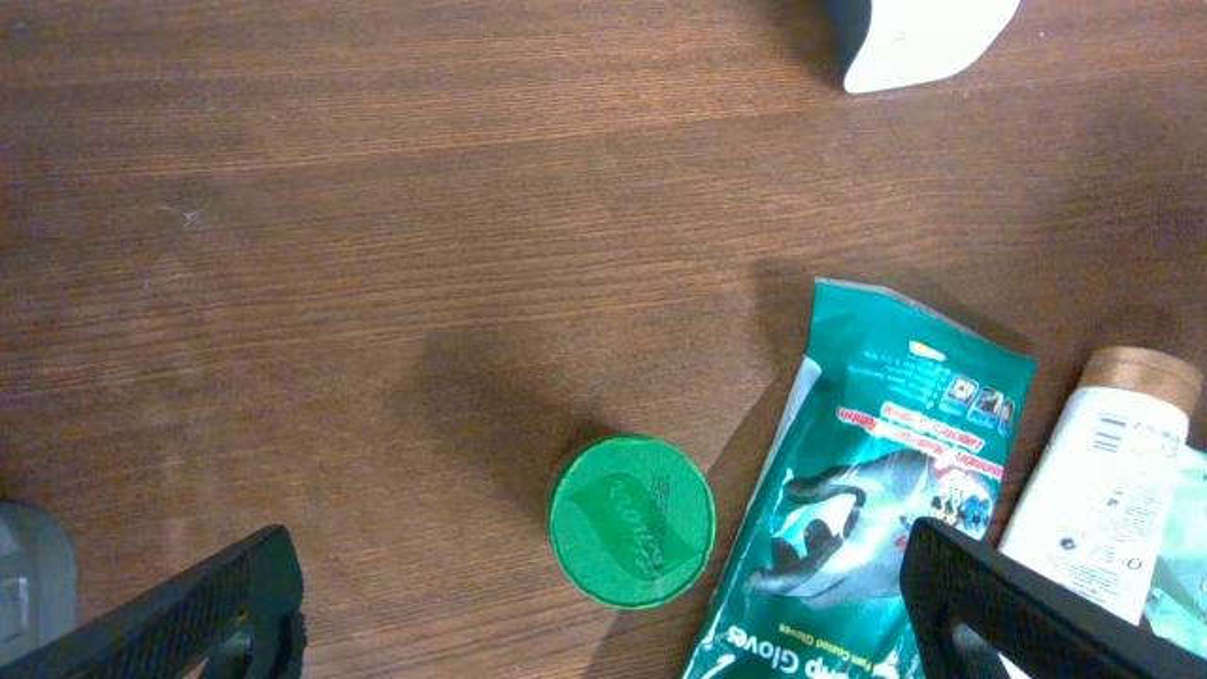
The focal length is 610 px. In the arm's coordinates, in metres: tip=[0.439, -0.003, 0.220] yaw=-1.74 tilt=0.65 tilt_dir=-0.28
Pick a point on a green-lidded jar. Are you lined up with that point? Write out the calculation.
Green-lidded jar: pixel (632, 523)
Spot straight below the gripper: (570, 498)
Error right in the image ≈ 0.025 m
Error up in the image ≈ -0.010 m
Image right, in the arm's axes = (cos(yaw), sin(yaw)) = (cos(-1.74), sin(-1.74)) = (-0.168, -0.986)
Image up, in the arm's axes = (-sin(yaw), cos(yaw)) = (0.986, -0.168)
Move = error right · image right + error up · image up = 0.025 · (-0.168, -0.986) + (-0.010) · (0.986, -0.168) = (-0.014, -0.023) m
New position = tip + move = (0.439, -0.003) + (-0.014, -0.023) = (0.425, -0.026) m
Length of the move = √((-0.014)² + (-0.023)²) = 0.027 m
Lined up (within 0.02 m)? 0.027 ≥ 0.02, so no
